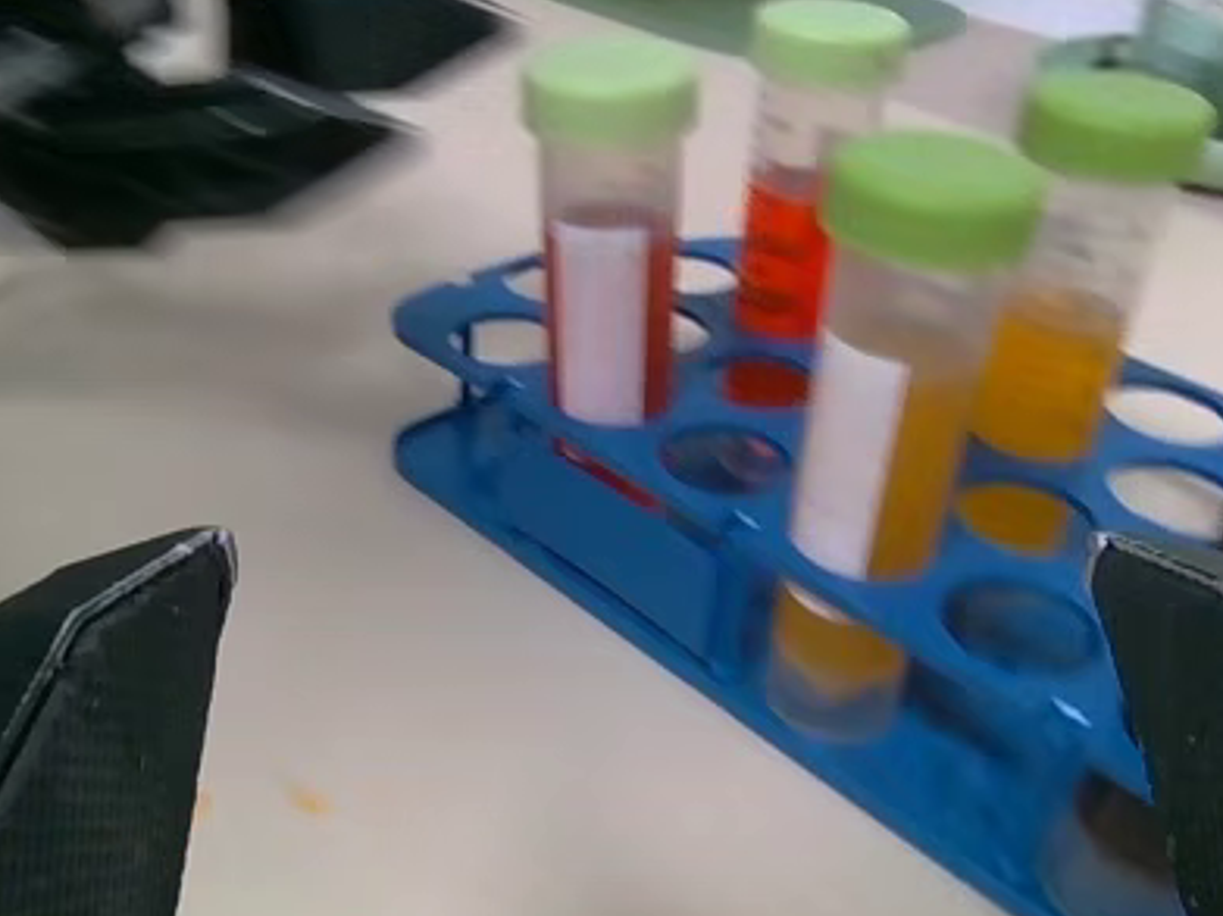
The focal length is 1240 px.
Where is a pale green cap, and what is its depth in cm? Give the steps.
Position in the image: (598, 92)
Opposite edges: (523, 93), (695, 93)
Span in the image = 695 - 523 = 172 px
Physical span: about 3.2 cm
Depth = focal length * physical span / span in the image = 1240 * 3.2 / 172 = 23.1 cm
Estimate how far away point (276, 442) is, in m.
0.34
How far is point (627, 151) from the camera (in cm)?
23.5
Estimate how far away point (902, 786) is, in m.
0.24
